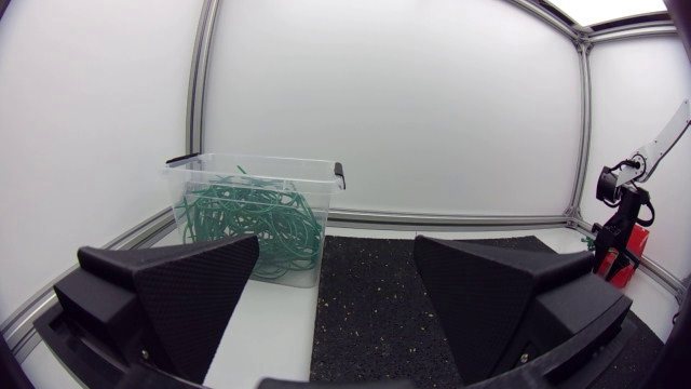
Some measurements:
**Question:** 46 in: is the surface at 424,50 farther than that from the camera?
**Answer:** no

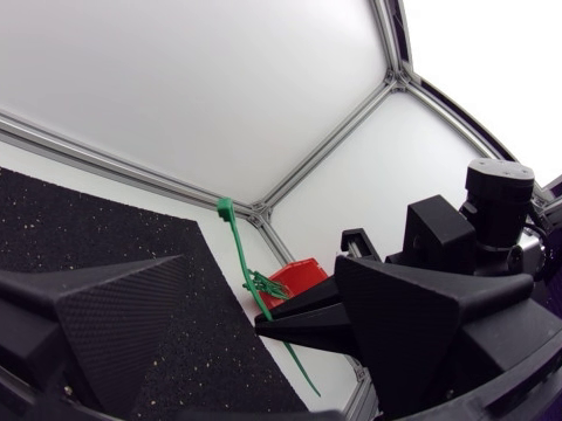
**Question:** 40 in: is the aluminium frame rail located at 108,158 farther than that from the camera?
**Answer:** no

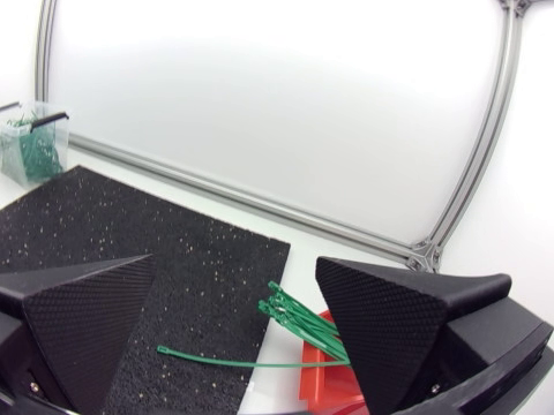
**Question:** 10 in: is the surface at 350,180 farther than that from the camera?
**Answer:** yes

